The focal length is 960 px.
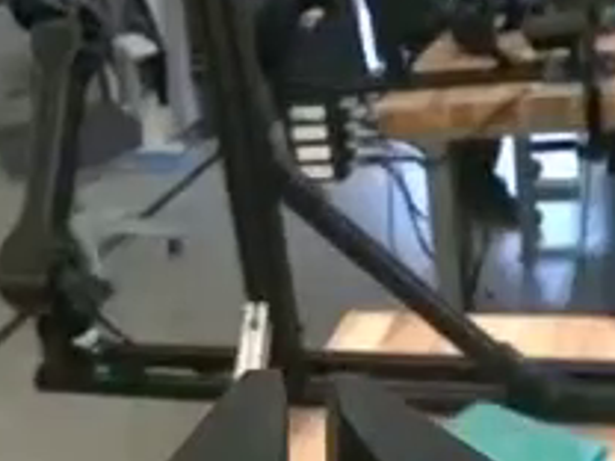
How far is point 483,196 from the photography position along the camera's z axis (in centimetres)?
208.4

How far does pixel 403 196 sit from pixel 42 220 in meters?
1.27

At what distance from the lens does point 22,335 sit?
3092 millimetres

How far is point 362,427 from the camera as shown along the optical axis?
0.09 metres

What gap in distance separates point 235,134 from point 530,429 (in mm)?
334

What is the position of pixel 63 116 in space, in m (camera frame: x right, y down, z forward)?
(-0.222, -0.103, 0.863)

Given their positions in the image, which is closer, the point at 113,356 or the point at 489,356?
the point at 489,356

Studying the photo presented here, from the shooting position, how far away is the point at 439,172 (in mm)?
1875

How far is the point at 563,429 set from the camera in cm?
79.5

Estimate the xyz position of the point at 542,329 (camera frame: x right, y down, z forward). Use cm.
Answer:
(22.1, 9.4, 93.6)

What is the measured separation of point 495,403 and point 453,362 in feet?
0.23

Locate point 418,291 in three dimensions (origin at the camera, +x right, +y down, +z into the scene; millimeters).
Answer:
(90, 50, 807)

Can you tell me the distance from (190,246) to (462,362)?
2.70 meters

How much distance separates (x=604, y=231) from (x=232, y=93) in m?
2.22

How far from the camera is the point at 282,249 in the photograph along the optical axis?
84.3cm

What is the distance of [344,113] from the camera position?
77.61 inches

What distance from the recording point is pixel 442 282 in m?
1.95

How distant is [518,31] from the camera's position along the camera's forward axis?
217.8cm

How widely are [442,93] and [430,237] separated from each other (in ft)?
1.11
